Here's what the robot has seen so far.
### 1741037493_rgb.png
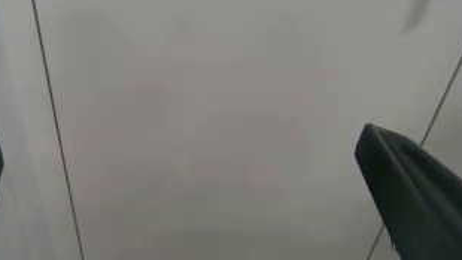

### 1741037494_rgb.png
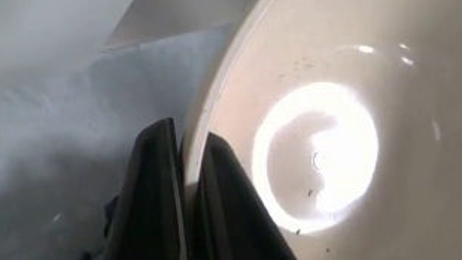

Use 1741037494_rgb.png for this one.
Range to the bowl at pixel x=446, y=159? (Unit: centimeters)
The depth is 19.6 cm.
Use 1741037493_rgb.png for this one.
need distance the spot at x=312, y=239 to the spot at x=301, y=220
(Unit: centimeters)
~4.2 cm
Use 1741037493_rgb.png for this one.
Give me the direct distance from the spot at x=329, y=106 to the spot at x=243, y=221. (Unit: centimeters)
Best guess: 18.5 cm.
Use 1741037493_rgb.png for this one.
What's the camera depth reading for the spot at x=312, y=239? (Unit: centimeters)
63.7 cm from the camera.
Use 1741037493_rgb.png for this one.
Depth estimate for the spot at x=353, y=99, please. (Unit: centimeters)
Around 52.1 cm.
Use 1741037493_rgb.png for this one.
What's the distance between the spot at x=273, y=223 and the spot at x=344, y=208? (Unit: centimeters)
It comes to 8.6 cm.
